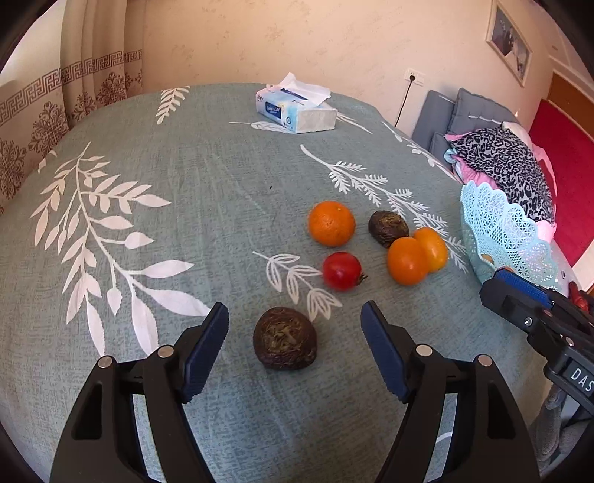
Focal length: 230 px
The tissue pack is bigger than the red tomato near column 341, row 269 in real life: false or true?
true
Is it a mistake to try to cover the red tomato near column 341, row 269 with a cloth cut exactly to the outline of the tissue pack?
no
In a camera frame with z pointing forward, is the z-offset from the tissue pack to the red tomato near column 341, row 269 negative or positive?
negative
Dragging both straight at the camera, does the tissue pack reach it after the red tomato near column 341, row 269?
yes
